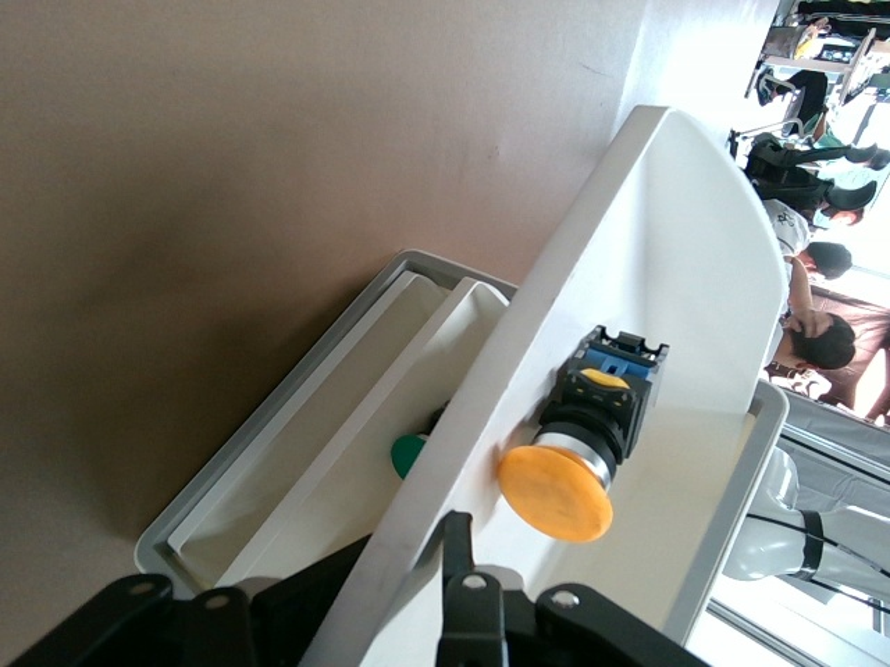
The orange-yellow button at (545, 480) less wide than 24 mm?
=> nope
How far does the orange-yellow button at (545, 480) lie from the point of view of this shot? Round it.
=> 0.18 m
